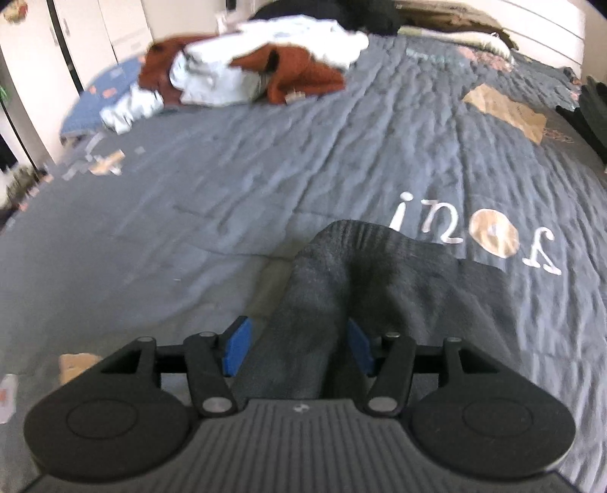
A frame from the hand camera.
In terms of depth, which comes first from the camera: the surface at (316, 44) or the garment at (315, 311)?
The garment at (315, 311) is nearer the lens.
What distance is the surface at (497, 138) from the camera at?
Around 324 mm.
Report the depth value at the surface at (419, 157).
It's 292 mm away.
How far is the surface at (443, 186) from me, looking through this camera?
The camera is 262 mm from the surface at (443, 186).
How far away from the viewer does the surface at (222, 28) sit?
Roughly 1098 mm.
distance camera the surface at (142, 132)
405 mm or so.
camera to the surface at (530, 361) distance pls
Somewhere near 147 mm.
